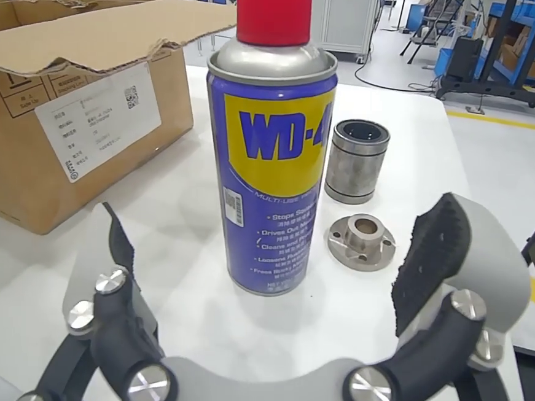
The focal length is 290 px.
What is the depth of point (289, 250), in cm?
18.8
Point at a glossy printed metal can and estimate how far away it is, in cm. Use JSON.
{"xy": [270, 169], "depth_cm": 14.6}
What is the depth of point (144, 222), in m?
0.272
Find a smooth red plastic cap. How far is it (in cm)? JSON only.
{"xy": [276, 5], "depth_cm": 11.2}
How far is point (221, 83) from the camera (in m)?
0.126
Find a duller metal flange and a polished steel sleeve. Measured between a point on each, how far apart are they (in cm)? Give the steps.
Duller metal flange: pixel (362, 240), depth ~ 23.0 cm
Polished steel sleeve: pixel (357, 159), depth ~ 26.6 cm
Gap in the image plane ~ 6.8 cm
Depth gap = 26.6 - 23.0 = 3.6 cm
Distance = sqrt(gap in the image plane**2 + depth gap**2) = sqrt(6.8**2 + 3.6**2) = 7.7 cm
